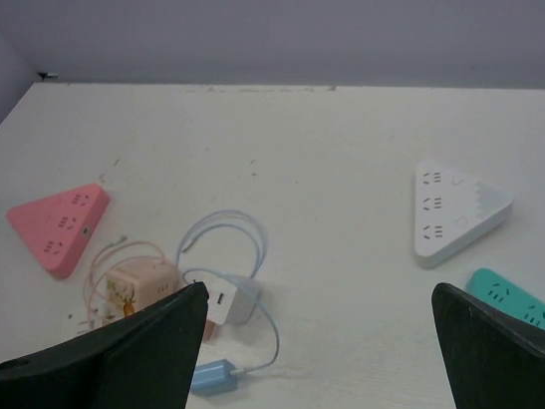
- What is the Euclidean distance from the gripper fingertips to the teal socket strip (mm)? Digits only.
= 347
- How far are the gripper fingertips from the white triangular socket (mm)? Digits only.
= 372
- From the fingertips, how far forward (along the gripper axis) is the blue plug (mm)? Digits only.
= 76
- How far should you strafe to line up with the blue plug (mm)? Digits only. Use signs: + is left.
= 113
